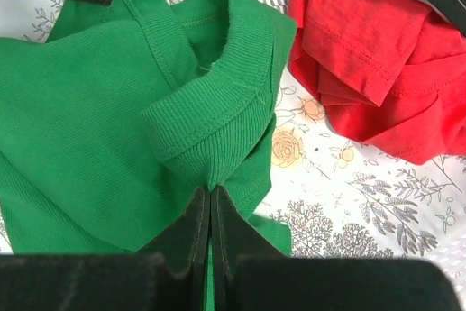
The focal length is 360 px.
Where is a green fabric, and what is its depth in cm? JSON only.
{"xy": [95, 128], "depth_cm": 20.0}
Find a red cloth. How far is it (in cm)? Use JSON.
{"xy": [411, 89], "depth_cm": 21.9}
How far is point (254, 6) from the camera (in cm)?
18.4
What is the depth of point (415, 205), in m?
0.284
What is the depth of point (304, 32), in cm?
24.5
